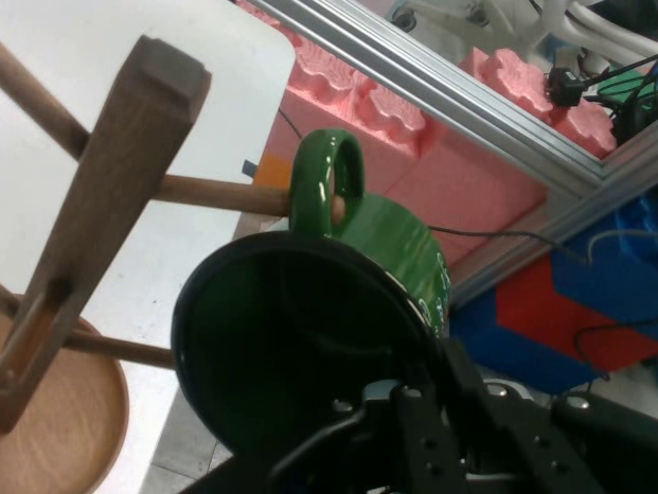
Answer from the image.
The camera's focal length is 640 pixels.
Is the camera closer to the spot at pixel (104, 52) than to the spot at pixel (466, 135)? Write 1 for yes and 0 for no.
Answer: 1
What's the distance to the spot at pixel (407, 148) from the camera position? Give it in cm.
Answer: 115.9 centimeters.
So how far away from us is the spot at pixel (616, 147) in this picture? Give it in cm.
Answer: 114.4 centimeters.
